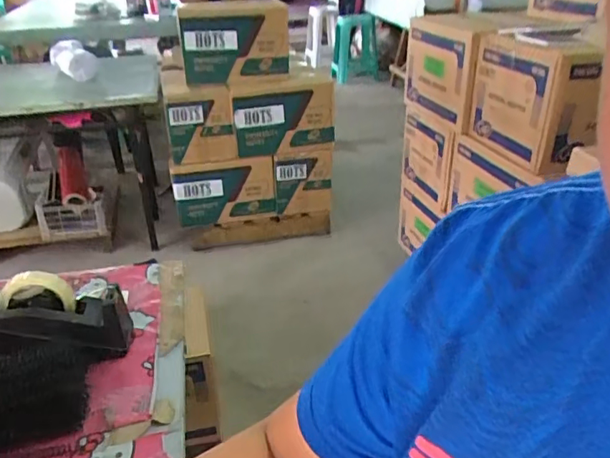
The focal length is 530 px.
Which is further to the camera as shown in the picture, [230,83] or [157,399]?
[230,83]

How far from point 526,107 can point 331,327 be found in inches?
44.37

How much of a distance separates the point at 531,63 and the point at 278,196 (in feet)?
4.109

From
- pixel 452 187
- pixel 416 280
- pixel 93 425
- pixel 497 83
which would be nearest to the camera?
pixel 416 280

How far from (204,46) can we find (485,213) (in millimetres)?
1985

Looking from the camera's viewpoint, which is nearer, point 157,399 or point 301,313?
point 157,399

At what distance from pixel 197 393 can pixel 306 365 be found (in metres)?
0.641

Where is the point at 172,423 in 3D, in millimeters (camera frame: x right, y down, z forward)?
(-166, 243, 663)

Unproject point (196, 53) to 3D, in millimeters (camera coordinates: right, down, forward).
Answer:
(-410, -662, 2028)

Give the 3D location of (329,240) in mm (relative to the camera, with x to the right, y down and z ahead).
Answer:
(110, 52, 2393)

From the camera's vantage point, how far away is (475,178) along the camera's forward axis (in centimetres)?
160.8

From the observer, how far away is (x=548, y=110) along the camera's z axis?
1255 millimetres

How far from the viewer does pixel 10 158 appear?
2.413 m

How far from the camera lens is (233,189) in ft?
7.431

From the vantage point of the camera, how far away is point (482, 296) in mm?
254

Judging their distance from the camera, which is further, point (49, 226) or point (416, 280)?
point (49, 226)

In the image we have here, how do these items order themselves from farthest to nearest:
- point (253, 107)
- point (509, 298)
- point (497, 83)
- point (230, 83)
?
point (230, 83), point (253, 107), point (497, 83), point (509, 298)

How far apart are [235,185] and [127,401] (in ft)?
5.322

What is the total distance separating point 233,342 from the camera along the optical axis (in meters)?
1.812

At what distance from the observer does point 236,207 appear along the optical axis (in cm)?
230.6

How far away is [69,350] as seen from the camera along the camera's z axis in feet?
2.404

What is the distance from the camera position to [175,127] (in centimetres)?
200.6

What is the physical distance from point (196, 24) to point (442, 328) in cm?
187.2
